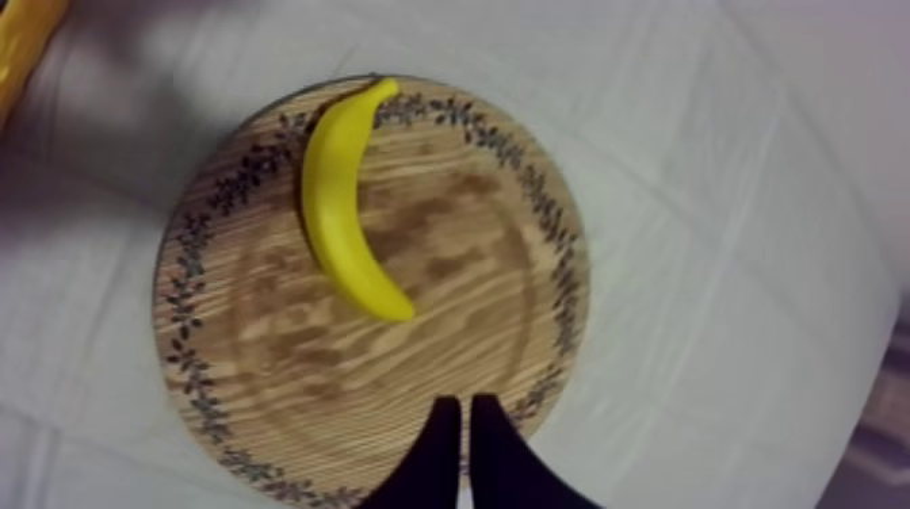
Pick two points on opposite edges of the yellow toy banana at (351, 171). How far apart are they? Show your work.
True size ~ 13.1 cm
Opposite edges: (346, 98), (361, 306)
Size in the image = sqrt((361 - 346)**2 + (306 - 98)**2) = 209 px
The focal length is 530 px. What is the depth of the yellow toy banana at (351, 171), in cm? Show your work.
Depth = focal length * true size / size in the image = 530 * 13.1 / 209 = 33.2 cm
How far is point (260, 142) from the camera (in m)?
0.301
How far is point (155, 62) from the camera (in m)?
0.275
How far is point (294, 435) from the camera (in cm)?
33.9
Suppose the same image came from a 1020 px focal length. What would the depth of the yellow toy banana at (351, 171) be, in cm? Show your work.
Depth = focal length * true size / size in the image = 1020 * 13.1 / 209 = 63.9 cm
